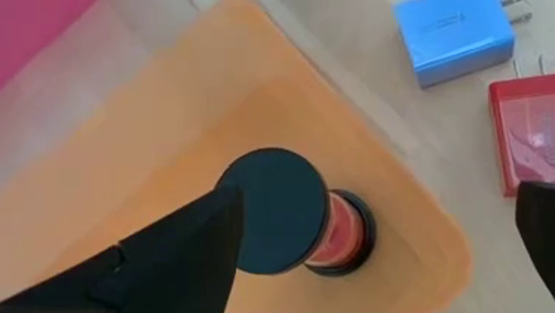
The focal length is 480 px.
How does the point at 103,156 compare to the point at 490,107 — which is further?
the point at 103,156

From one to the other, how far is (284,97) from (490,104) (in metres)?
0.126

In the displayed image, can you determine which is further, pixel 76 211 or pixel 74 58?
pixel 74 58

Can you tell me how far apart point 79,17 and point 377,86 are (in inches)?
9.78

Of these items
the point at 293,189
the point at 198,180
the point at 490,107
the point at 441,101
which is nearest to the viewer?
the point at 293,189

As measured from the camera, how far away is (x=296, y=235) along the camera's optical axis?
0.175m

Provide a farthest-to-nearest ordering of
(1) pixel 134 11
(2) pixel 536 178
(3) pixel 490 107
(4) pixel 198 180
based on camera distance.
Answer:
(1) pixel 134 11 → (4) pixel 198 180 → (3) pixel 490 107 → (2) pixel 536 178

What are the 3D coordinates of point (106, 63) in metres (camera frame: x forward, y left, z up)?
(0.369, 0.124, 0.069)

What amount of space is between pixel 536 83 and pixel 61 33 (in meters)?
0.345

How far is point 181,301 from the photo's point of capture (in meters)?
0.080

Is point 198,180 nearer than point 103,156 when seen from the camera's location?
Yes

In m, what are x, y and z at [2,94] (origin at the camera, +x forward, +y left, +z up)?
(0.398, 0.210, 0.049)

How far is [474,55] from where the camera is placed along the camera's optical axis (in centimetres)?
24.4

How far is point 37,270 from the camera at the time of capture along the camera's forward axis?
34.1 centimetres

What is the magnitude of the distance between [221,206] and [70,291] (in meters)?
0.035

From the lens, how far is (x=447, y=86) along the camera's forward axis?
26.7cm

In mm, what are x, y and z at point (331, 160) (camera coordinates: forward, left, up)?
(283, -33, -2)

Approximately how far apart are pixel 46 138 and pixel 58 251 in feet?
0.277

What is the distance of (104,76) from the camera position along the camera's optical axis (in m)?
0.365

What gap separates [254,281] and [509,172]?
151 millimetres

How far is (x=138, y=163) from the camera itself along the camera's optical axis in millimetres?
333

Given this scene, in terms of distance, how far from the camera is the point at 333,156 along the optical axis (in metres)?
0.283

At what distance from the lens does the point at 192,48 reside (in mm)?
343
